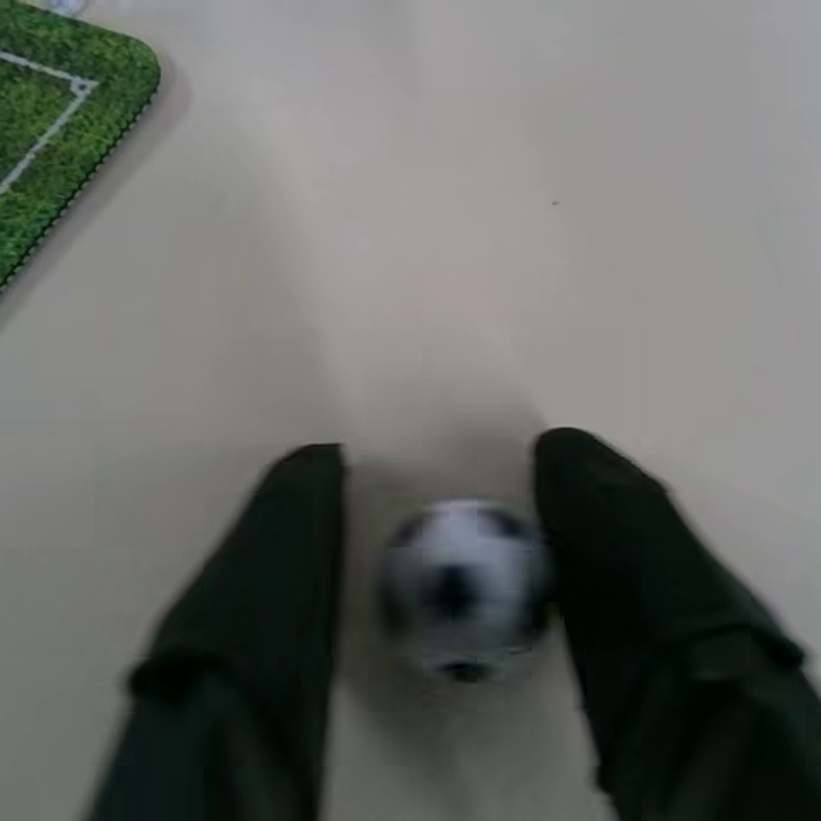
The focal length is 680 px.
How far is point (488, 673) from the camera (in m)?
0.08
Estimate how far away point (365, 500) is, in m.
0.10
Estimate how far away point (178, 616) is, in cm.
6.4
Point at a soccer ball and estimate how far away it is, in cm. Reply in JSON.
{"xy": [466, 568], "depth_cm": 7.6}
